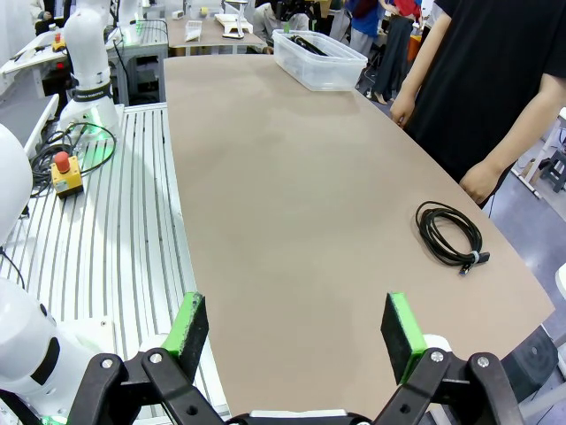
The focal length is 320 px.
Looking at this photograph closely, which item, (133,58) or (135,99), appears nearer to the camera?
(133,58)

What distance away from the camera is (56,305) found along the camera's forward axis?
472 millimetres

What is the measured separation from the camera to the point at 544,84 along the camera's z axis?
552 millimetres

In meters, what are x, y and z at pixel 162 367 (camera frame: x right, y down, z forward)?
(-0.037, 0.044, 0.085)

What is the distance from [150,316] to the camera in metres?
0.502

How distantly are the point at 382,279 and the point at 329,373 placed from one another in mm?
168

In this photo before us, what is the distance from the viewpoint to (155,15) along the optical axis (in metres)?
3.088

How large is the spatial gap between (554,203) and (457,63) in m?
2.854

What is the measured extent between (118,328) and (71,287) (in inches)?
5.48

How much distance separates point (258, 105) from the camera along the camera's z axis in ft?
2.560

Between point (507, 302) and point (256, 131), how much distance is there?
0.607m

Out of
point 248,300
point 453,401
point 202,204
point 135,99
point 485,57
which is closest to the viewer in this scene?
point 453,401

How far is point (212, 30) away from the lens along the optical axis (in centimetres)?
194.0

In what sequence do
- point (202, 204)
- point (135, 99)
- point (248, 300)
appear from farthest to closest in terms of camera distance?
point (135, 99) → point (202, 204) → point (248, 300)

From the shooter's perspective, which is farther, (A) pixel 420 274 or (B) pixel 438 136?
(B) pixel 438 136

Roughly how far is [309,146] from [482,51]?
1.783 ft

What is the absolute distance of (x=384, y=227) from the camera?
528 millimetres

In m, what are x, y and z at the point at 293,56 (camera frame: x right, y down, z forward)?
(0.028, -0.508, 0.900)

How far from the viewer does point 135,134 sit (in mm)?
888

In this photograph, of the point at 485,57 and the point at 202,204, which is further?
the point at 485,57

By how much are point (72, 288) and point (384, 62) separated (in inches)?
137.87

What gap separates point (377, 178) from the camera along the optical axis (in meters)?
0.626

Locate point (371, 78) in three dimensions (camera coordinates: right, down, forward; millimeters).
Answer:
(1122, -1812, 3703)
